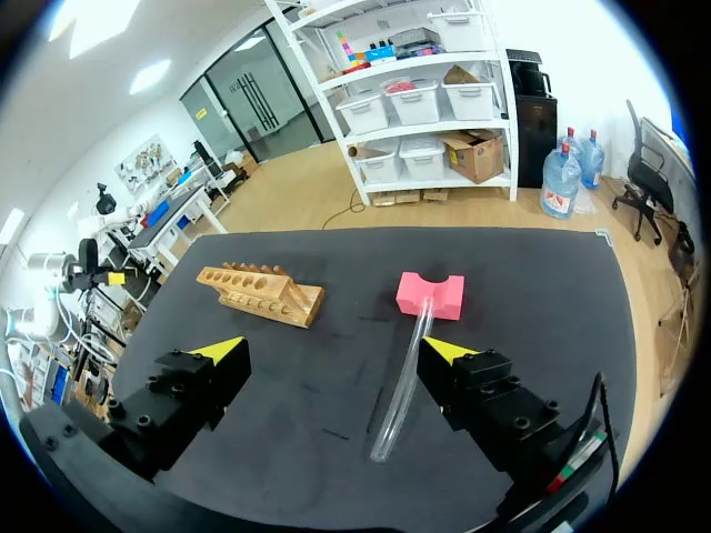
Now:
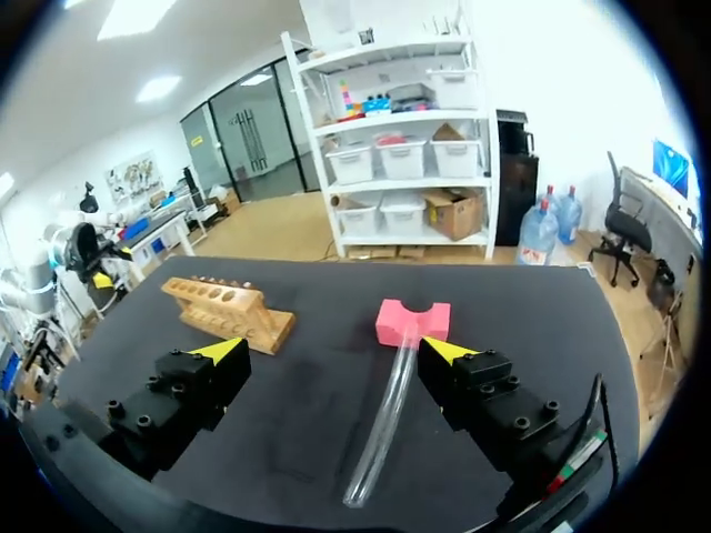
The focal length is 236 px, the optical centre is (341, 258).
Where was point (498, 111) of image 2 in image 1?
[509, 51]
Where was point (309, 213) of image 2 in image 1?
[328, 164]
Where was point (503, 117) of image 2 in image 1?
[515, 57]
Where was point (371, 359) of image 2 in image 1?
[395, 326]
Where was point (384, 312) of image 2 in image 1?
[404, 286]
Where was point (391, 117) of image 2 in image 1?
[397, 63]
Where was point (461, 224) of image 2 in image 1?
[483, 166]
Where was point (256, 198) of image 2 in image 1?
[272, 155]
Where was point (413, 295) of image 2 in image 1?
[433, 262]
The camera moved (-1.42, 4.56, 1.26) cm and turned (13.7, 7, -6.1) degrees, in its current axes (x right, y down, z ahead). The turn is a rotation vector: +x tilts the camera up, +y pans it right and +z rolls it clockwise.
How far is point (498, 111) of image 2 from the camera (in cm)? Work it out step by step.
Same point in image 1: (509, 51)
Lens distortion: too large to triangulate
Depth ≈ 115.1 cm
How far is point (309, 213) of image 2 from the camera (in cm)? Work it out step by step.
Same point in image 1: (328, 164)
Lens distortion: small
With the camera's turn undone = (328, 164) rotated by (-13.7, -7, 6.1) degrees = (307, 222)
Parallax in y = 222 - 213 = 9 px, too small to triangulate
Depth ≈ 290.2 cm
